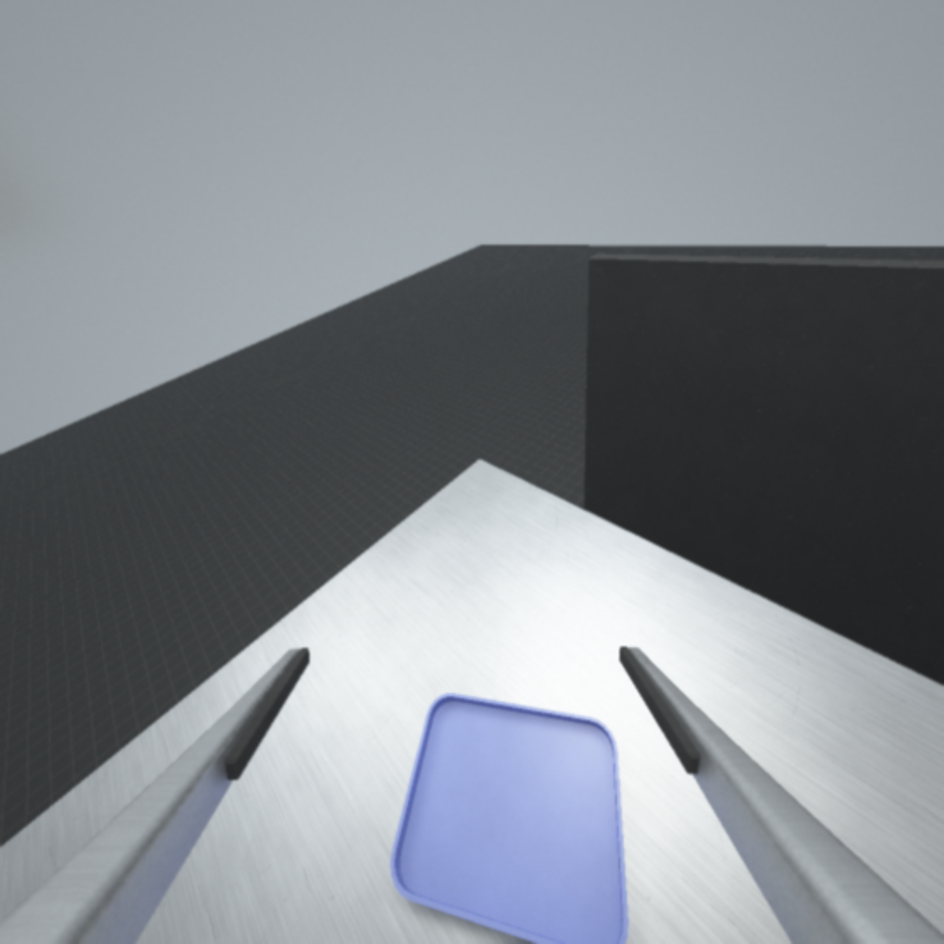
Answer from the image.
Prompt: To reach the tray at pixel x=516, y=821, how far do I go left or right, up or down, forward or back?
(a) left: 3 centimeters, down: 18 centimeters, forward: 9 centimeters (b) left: 3 centimeters, up: 18 centimeters, forward: 9 centimeters (c) right: 3 centimeters, down: 18 centimeters, forward: 9 centimeters (d) right: 3 centimeters, up: 18 centimeters, forward: 9 centimeters
Response: (c)

Prompt: To reach pixel x=494, y=816, how far do I go left or right, up or down, forward or back?
(a) right: 2 centimeters, down: 18 centimeters, forward: 9 centimeters (b) right: 2 centimeters, up: 18 centimeters, forward: 9 centimeters
Response: (a)

Prompt: Is the closest approach of the TCP's axis to pixel x=444, y=568 within 4 centimeters?
(a) No (b) Yes
Response: (a)

